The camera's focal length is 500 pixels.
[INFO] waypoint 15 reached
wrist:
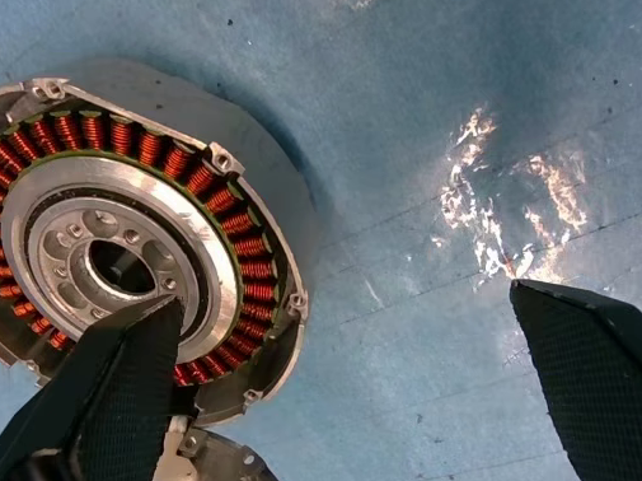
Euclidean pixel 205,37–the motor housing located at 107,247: 56 millimeters
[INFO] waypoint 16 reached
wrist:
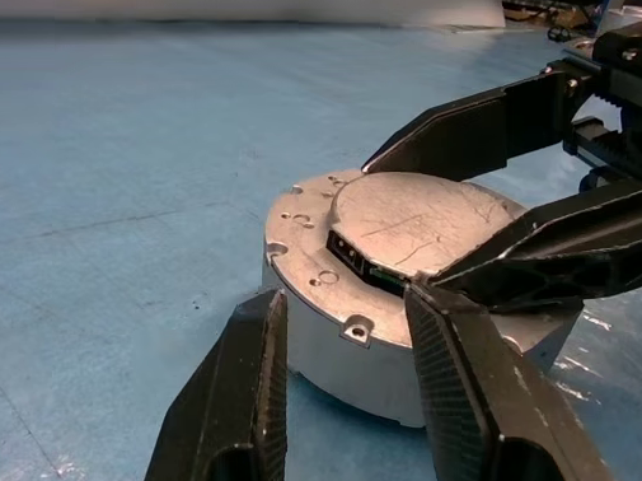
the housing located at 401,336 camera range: 113 millimeters
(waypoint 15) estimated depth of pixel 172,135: 96 millimeters
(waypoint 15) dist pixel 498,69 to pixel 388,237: 51 millimeters
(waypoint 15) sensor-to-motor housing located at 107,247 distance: 122 millimeters
